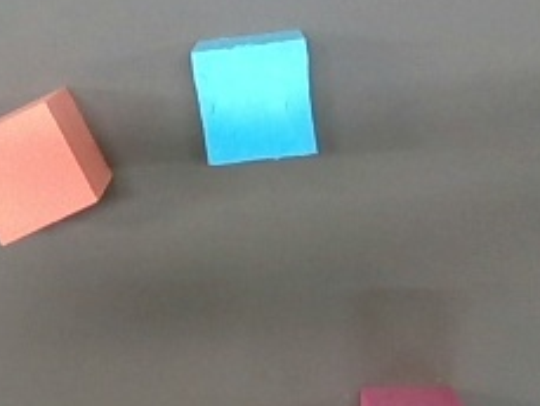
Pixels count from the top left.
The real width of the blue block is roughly 5.9 cm.
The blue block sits 47.4 cm from the camera.
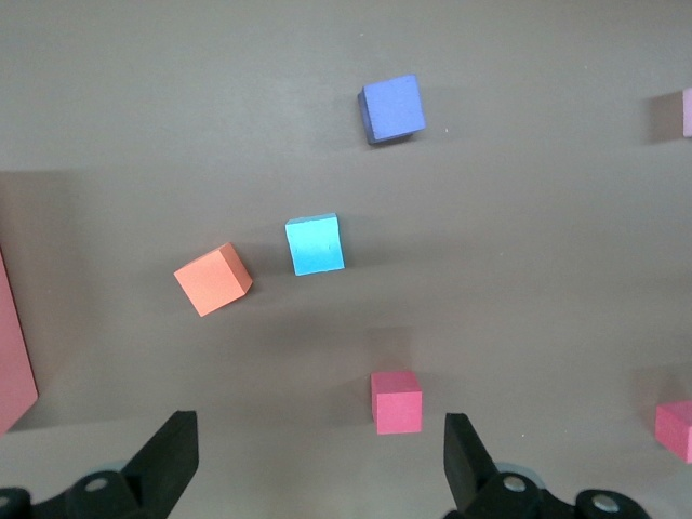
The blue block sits 48.1 cm from the camera.
